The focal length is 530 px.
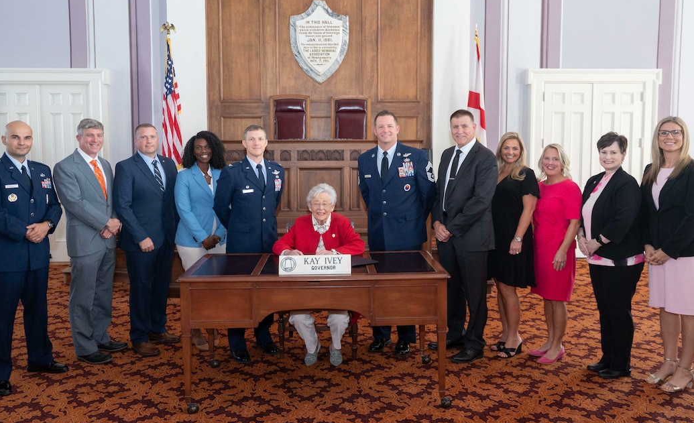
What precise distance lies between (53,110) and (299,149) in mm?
3358

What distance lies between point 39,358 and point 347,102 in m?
4.61

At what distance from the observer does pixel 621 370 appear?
3.20 metres

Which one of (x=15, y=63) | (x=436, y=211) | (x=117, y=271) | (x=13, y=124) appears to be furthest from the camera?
(x=15, y=63)

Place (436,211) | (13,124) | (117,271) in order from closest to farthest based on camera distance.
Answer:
(13,124) → (436,211) → (117,271)

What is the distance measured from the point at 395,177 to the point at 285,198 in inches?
98.5

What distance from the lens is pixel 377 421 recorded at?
2664mm

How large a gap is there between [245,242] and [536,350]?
2.06 meters

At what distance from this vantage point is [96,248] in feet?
11.1

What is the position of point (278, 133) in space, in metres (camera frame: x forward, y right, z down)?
(6.72, -0.86, -0.98)

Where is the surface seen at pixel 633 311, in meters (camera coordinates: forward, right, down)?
(4.69, 2.50, 0.87)

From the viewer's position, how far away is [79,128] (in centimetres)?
338

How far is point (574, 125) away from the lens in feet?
22.9

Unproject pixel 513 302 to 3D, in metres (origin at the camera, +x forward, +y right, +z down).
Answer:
(3.54, 1.10, 0.60)

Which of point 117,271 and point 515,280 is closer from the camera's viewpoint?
point 515,280

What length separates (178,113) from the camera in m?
6.20

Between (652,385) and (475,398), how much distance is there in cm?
106

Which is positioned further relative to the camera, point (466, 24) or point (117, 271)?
point (466, 24)

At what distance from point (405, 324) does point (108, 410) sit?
162 centimetres

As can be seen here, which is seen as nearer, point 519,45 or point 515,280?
point 515,280

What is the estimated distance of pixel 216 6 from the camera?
22.4 feet

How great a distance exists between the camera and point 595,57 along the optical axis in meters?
6.91

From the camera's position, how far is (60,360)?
3537mm
